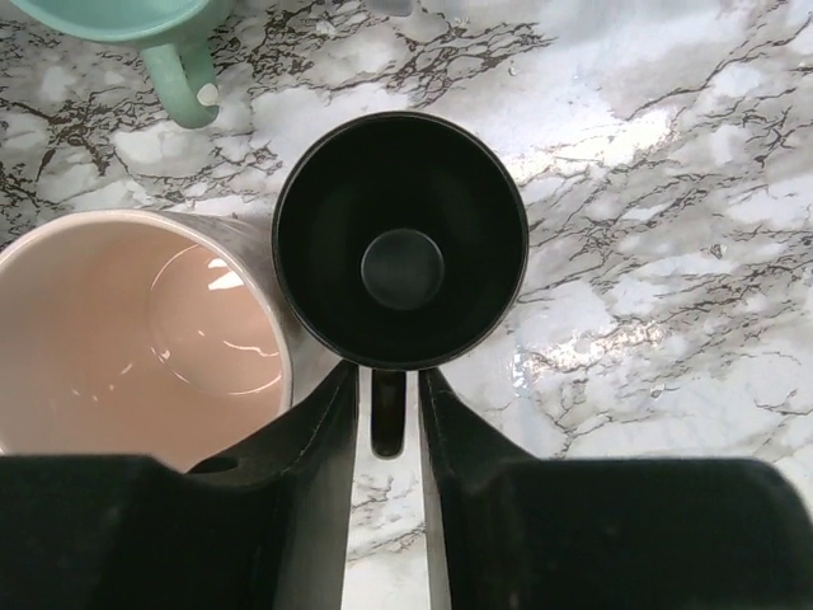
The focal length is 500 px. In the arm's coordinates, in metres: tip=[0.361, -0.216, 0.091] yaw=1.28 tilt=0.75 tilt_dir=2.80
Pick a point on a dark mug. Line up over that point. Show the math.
Dark mug: at (399, 238)
Where the gripper would land: (388, 373)
Gap right in the picture ≈ 0.004 m
Gap up in the picture ≈ 0.041 m
Picture right, in the arm's axes = (cos(yaw), sin(yaw)) = (cos(1.28), sin(1.28)) = (0.287, 0.958)
Picture up, in the arm's axes = (-sin(yaw), cos(yaw)) = (-0.958, 0.287)
Move = gap right * picture right + gap up * picture up = 0.004 * (0.287, 0.958) + 0.041 * (-0.958, 0.287) = (-0.038, 0.016) m
New position = tip + move = (0.361, -0.216) + (-0.038, 0.016) = (0.323, -0.200) m
Distance to move = sqrt((-0.038)^2 + 0.016^2) = 0.041 m
Lined up to begin with (within 0.02 m)? 0.041 >= 0.02, so no
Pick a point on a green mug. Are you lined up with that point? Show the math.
Green mug: at (170, 31)
Where the gripper would land: (388, 373)
Gap right in the picture ≈ -0.064 m
Gap up in the picture ≈ 0.102 m
Picture right, in the arm's axes = (cos(yaw), sin(yaw)) = (cos(1.28), sin(1.28)) = (0.287, 0.958)
Picture up, in the arm's axes = (-sin(yaw), cos(yaw)) = (-0.958, 0.287)
Move = gap right * picture right + gap up * picture up = -0.064 * (0.287, 0.958) + 0.102 * (-0.958, 0.287) = (-0.116, -0.032) m
New position = tip + move = (0.361, -0.216) + (-0.116, -0.032) = (0.245, -0.248) m
Distance to move = sqrt((-0.116)^2 + (-0.032)^2) = 0.120 m
Lined up (within 0.02 m)? 0.120 >= 0.02, so no
